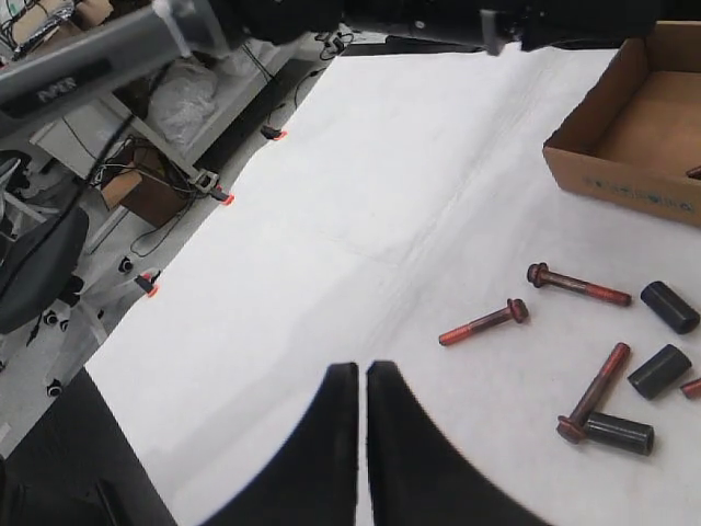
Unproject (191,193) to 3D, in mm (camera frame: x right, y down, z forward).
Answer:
(-807, -234, 2637)

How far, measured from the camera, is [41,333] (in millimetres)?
2814

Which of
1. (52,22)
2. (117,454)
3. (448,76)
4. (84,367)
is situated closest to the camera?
(117,454)

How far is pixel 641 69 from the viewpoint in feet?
1.553

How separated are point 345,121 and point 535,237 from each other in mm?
374

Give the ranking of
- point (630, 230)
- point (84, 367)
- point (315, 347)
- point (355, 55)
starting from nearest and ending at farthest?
point (630, 230) < point (315, 347) < point (84, 367) < point (355, 55)

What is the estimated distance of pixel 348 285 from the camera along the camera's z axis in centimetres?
55.3

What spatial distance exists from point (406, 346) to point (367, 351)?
41 millimetres

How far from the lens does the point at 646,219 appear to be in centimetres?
40.9

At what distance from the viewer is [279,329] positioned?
1.880ft

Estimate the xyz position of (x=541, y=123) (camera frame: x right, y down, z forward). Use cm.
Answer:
(18.2, -11.6, 53.0)

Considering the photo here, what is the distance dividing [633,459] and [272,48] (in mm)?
2605

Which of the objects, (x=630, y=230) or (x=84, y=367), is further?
(x=84, y=367)

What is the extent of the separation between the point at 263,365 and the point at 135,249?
93.96 inches

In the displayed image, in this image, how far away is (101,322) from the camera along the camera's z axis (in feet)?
8.089

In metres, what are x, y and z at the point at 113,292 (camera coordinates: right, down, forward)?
(-1.123, 0.235, 2.503)

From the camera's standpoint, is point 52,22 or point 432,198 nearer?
point 432,198

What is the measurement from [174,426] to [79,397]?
227 millimetres

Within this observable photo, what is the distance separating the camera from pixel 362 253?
570 millimetres

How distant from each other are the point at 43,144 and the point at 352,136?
2.545 metres

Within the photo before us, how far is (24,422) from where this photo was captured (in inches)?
94.34

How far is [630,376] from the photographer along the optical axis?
34.0 centimetres

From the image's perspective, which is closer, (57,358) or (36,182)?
(57,358)
